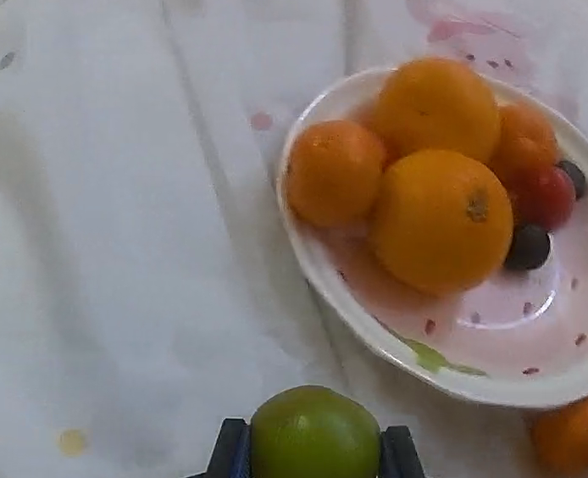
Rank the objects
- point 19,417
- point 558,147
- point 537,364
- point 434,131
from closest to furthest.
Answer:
point 19,417, point 537,364, point 434,131, point 558,147

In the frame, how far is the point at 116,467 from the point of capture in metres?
0.161

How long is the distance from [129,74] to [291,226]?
0.395ft

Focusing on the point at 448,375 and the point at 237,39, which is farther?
the point at 237,39

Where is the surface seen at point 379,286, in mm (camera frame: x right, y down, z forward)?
(37, 20, 223)

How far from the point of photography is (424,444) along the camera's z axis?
19.3 centimetres

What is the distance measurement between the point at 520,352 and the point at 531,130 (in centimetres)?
12.0

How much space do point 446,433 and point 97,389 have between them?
0.138 meters

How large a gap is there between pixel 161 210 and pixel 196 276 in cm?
3.4

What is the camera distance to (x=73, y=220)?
0.194m

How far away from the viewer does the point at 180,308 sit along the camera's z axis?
0.652 ft

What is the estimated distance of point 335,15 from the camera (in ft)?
0.987

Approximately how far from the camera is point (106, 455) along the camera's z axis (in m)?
0.162

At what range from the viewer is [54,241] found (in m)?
0.189

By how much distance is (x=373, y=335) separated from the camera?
0.190 metres

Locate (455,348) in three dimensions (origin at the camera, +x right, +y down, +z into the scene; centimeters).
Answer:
(7.0, 4.6, 21.4)

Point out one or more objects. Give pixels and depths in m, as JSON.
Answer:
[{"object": "white cloth", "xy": [108, 171], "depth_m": 0.215}, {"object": "round green fruit", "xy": [315, 461], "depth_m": 0.106}]

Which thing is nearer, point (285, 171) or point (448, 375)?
point (448, 375)
